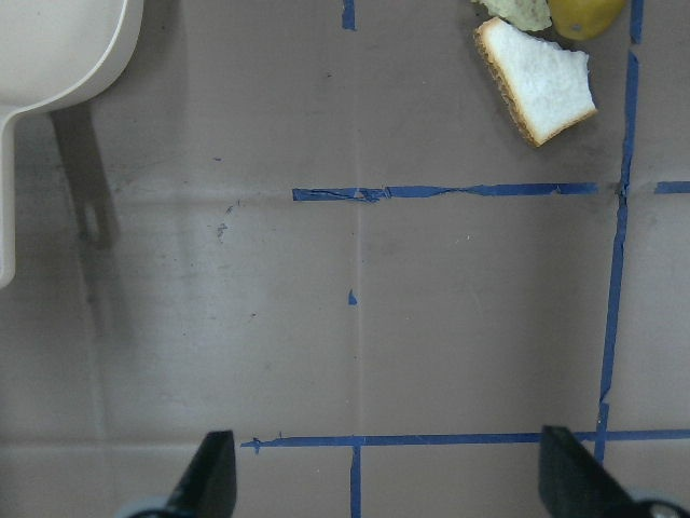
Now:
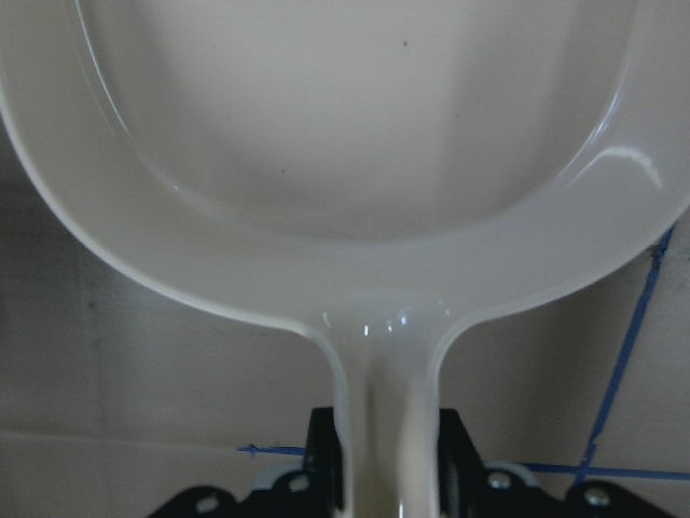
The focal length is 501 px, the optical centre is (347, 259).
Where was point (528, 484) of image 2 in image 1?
on the gripper
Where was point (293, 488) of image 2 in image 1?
on the gripper
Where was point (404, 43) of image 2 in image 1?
out of view
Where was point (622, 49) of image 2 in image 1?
out of view
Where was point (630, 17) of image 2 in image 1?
out of view
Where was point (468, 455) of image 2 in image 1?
on the gripper
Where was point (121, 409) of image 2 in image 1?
hidden
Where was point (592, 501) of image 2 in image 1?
on the gripper
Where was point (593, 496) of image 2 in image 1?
on the gripper
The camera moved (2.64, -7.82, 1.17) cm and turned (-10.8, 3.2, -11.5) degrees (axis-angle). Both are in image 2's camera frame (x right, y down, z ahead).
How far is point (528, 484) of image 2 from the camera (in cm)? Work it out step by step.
Same point in image 1: it moves with the camera, so can't triangulate
Depth by eye: about 11.2 cm
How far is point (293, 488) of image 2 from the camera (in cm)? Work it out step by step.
Same point in image 1: it moves with the camera, so can't triangulate
Depth by eye: about 11.0 cm
